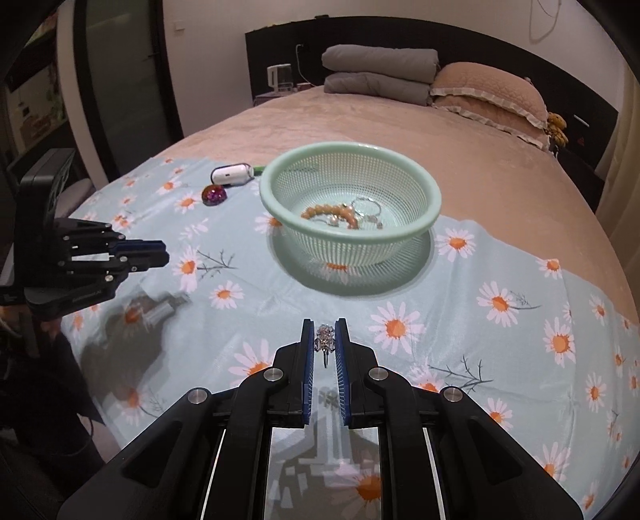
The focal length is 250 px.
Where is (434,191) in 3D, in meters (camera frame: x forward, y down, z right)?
(0.253, -0.086, 0.133)

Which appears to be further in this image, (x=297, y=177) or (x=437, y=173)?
(x=437, y=173)

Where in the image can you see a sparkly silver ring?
[325,339]

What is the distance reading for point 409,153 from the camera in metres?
0.496

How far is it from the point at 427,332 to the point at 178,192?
1.577 ft

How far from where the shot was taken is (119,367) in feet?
0.629

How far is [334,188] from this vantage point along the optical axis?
1.213 ft

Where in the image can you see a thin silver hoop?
(366, 205)

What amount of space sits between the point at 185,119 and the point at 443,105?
6.004ft

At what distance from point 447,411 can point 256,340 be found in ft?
0.641

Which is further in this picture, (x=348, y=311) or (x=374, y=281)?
(x=374, y=281)

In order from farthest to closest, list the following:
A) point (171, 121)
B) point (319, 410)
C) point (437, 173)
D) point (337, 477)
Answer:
point (171, 121) > point (437, 173) > point (319, 410) > point (337, 477)

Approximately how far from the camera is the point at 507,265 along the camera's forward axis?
26.0cm

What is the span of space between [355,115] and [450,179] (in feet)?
1.604

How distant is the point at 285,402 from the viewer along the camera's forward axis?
0.213ft

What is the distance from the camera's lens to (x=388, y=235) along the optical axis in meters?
0.203

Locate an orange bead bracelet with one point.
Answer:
(332, 211)

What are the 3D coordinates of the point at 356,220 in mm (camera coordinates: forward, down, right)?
(320, -60, 50)

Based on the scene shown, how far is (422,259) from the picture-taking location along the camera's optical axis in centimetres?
28.0

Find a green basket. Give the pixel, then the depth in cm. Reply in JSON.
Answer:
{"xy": [434, 196], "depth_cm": 24.6}

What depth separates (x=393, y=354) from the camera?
211 mm
